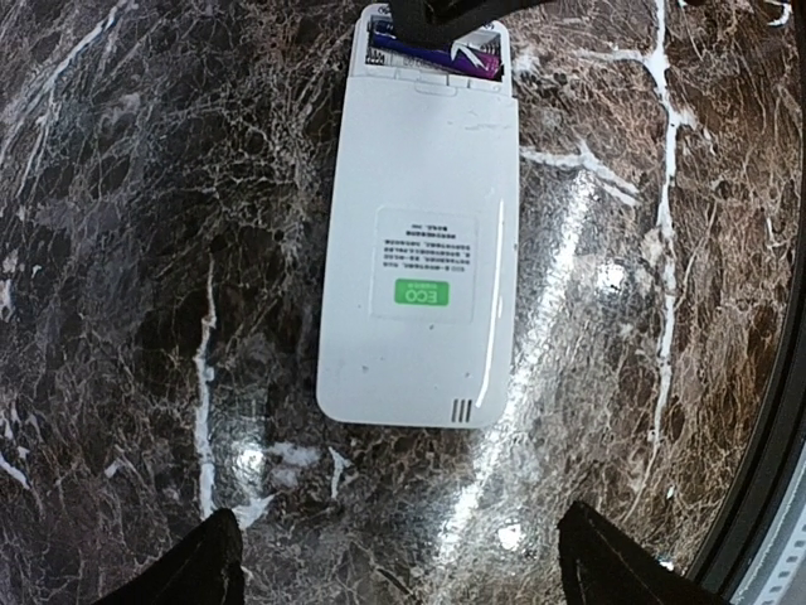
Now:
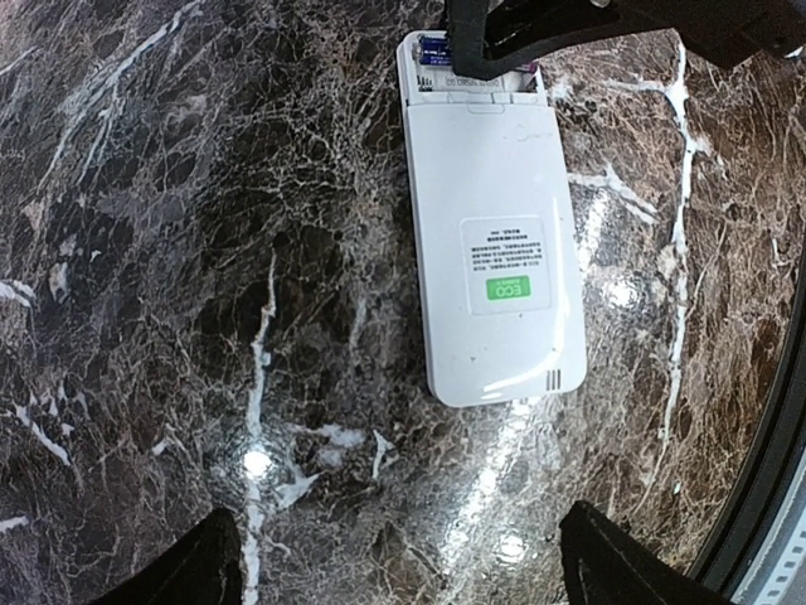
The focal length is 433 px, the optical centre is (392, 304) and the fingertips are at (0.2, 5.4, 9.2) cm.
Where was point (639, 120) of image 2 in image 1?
[615, 92]
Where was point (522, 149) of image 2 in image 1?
[469, 137]
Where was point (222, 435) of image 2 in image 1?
[171, 456]
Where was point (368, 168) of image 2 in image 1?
[309, 159]
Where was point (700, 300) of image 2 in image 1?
[691, 288]
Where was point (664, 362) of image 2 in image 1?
[652, 358]
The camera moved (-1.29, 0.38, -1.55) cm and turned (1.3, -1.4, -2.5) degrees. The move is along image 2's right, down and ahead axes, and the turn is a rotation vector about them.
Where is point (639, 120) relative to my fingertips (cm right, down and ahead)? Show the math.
Same point in image 1: (615, 92)
Lens distortion: too large to triangulate
Estimated depth: about 15.7 cm
Right of the camera: about 10.9 cm
Down from the camera: about -8.1 cm
Offset = (right, down, depth) - fingertips = (10.9, -8.1, 15.7) - (0.2, 5.4, 9.2) = (10.7, -13.5, 6.5) cm
Between the fingers? no
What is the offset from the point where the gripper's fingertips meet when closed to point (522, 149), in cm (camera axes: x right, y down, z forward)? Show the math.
Same point in image 1: (469, 137)
Lens distortion: too large to triangulate
Estimated depth: about 13.6 cm
Right of the camera: about 4.4 cm
Down from the camera: about -5.2 cm
Offset = (right, down, depth) - fingertips = (4.4, -5.2, 13.6) - (0.2, 5.4, 9.2) = (4.2, -10.6, 4.4) cm
Between the fingers? no
